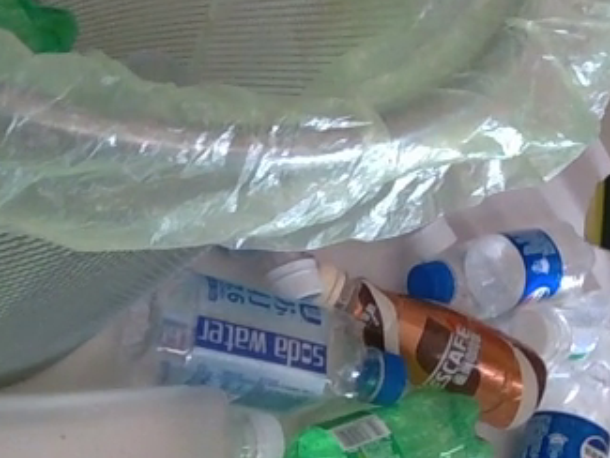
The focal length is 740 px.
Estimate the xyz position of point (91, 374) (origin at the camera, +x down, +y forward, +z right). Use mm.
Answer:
(74, 372, -109)

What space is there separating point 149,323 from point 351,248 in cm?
17.7

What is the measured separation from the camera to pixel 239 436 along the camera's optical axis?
14.10 inches

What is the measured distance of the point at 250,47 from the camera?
0.331 meters

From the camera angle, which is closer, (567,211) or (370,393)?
(370,393)

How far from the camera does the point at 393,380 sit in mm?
426

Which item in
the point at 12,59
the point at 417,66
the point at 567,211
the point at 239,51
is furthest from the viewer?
the point at 567,211

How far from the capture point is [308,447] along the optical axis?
1.247 feet

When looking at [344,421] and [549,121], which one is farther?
[344,421]

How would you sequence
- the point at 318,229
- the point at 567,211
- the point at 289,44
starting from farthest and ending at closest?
the point at 567,211 → the point at 289,44 → the point at 318,229

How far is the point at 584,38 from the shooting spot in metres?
0.185

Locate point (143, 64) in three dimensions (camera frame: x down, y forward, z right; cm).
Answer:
(-8.6, 39.8, -8.5)

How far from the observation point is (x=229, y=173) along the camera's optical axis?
0.115 meters

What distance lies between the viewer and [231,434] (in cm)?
35.5

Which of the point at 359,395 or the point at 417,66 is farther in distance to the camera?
the point at 359,395

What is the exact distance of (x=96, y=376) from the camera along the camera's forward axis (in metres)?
0.373

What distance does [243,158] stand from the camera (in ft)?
0.378

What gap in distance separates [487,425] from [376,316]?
0.419 feet

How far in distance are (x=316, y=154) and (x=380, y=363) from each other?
315 mm

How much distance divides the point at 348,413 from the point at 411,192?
0.238 metres

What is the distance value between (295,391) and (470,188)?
208mm

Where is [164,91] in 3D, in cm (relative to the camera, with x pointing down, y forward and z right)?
(-2.0, 11.1, -2.1)
